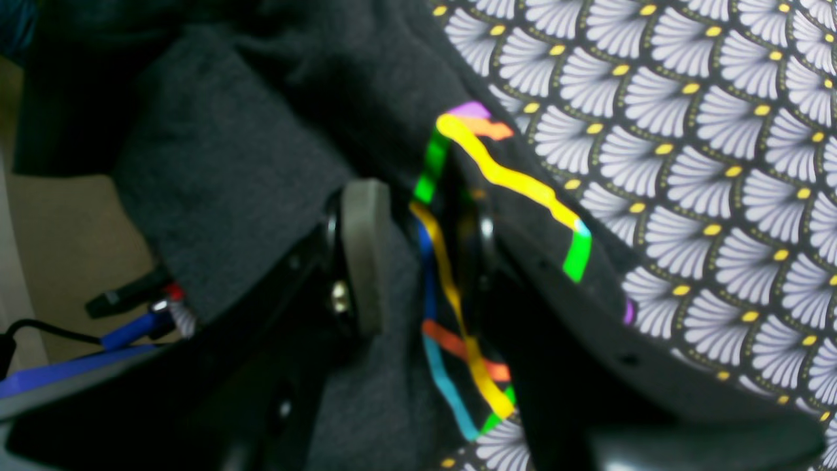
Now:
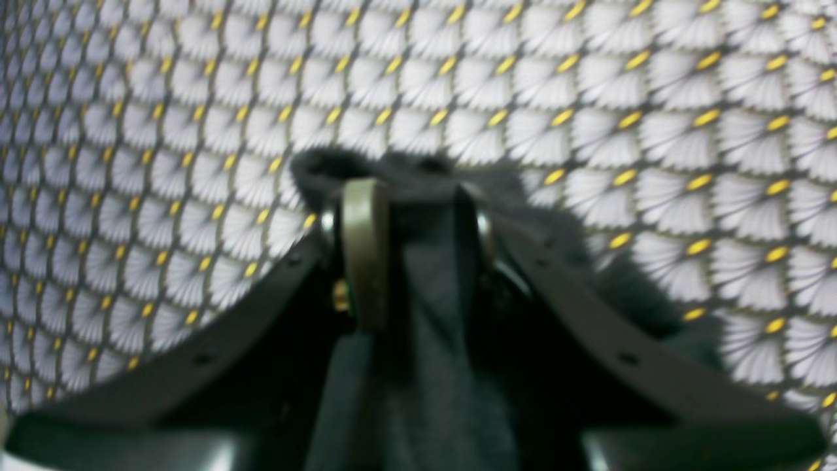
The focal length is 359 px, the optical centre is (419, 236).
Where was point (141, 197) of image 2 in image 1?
out of view
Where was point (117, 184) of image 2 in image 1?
out of view
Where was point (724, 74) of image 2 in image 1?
out of view
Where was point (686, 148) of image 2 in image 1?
out of view
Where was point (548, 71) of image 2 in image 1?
out of view
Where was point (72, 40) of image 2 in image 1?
out of view
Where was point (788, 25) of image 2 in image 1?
out of view
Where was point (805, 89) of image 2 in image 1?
out of view
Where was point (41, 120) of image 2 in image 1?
out of view
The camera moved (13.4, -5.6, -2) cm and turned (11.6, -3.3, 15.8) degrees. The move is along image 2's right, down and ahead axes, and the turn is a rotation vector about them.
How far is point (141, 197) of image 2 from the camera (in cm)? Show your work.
Same point in image 1: out of view, so can't triangulate
Estimated depth ≈ 20.1 cm
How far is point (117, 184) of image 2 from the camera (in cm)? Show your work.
Same point in image 1: out of view, so can't triangulate
Estimated depth ≈ 20.6 cm
